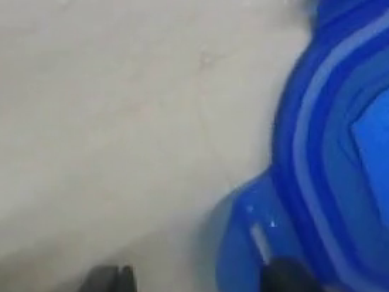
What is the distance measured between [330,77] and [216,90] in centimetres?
2.6

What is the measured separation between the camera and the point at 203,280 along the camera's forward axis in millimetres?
165

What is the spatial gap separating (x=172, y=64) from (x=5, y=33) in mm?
36

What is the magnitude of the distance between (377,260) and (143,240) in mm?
57

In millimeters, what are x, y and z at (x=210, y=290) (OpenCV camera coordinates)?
(4, 34, 166)

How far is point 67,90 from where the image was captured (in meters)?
0.148

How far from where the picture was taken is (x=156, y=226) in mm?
159

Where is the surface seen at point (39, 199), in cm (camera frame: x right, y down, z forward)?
(-3.3, 1.1, 14.9)

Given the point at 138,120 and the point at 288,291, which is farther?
the point at 138,120

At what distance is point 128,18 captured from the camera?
150 millimetres

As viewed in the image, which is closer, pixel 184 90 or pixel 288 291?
pixel 288 291

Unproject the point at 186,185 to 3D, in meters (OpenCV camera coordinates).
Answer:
(-0.002, 0.009, 0.160)

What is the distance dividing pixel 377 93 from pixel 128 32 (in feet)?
0.194

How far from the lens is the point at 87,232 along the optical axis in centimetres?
15.4

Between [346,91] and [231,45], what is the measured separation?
28 millimetres

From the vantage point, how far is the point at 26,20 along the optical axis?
14.3 cm

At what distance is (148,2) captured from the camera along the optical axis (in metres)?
0.150

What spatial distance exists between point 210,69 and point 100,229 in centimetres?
4.4

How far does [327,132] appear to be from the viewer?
0.160m

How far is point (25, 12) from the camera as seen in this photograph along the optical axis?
0.143 meters
